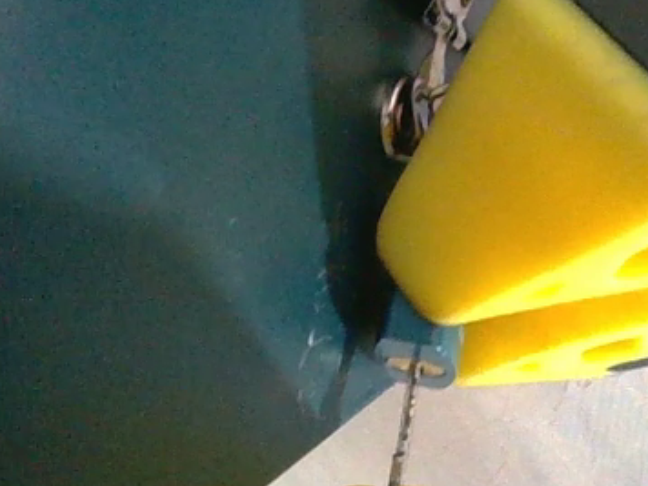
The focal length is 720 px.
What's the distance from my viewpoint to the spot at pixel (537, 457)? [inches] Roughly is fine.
The depth is 13in.
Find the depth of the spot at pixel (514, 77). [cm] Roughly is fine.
I'd say 7cm.
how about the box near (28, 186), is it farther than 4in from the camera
Nope.
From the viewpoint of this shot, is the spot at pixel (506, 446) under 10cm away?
Nope.
